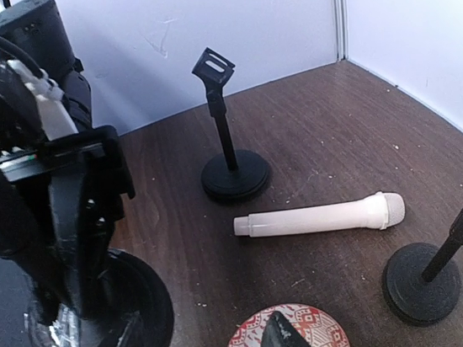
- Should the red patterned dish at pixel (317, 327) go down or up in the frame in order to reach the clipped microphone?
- Up
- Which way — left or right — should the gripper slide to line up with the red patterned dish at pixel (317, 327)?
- Right
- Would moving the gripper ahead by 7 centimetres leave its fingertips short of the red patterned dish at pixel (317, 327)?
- Yes
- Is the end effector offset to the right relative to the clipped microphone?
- No
